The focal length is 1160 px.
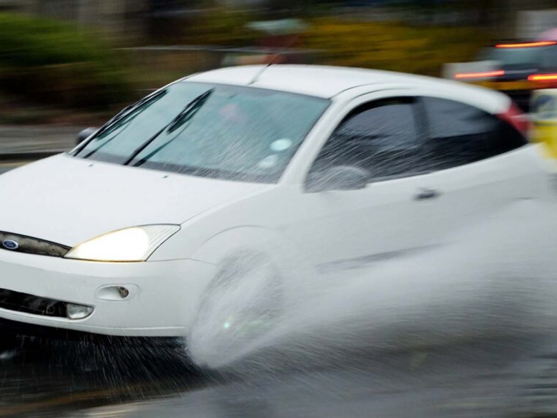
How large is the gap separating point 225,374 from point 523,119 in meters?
3.28

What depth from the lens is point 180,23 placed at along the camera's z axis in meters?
24.1

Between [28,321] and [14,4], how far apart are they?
1744cm

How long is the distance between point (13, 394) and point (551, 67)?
1256 cm

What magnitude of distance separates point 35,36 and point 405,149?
13755mm

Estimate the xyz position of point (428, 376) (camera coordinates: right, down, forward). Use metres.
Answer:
(0.73, 0.81, 5.65)

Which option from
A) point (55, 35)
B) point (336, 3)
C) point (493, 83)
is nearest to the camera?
point (493, 83)

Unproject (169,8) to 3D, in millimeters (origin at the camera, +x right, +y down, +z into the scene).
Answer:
(-2282, -4192, 24151)

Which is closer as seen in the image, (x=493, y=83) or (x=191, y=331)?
(x=191, y=331)

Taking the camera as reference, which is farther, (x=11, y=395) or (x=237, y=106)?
(x=237, y=106)

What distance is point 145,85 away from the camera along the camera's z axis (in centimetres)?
2060

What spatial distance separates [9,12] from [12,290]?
53.0 ft

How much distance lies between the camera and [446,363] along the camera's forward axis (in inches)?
232

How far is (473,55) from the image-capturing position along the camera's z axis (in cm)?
2437

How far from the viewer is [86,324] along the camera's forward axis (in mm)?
5247

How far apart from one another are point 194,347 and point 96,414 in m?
0.64

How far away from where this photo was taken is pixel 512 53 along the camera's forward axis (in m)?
16.8

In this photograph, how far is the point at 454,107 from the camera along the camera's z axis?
6.96 m

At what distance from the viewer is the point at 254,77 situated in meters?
6.85

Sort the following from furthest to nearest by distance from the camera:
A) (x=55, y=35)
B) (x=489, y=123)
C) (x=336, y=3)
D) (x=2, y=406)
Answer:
1. (x=336, y=3)
2. (x=55, y=35)
3. (x=489, y=123)
4. (x=2, y=406)

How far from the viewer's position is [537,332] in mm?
6436

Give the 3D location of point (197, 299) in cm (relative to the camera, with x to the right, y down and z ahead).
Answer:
(-37, 42, 533)

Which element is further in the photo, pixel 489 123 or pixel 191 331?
pixel 489 123
